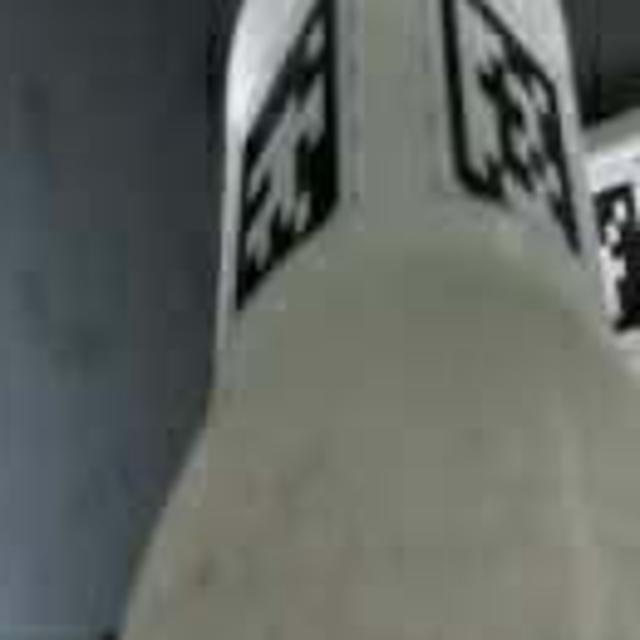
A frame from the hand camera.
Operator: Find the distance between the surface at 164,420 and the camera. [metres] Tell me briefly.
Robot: 0.204 m from the camera.
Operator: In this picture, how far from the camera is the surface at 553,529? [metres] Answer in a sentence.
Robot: It's about 0.063 m away.
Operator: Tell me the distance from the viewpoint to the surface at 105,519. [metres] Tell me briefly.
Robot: Approximately 0.211 m.
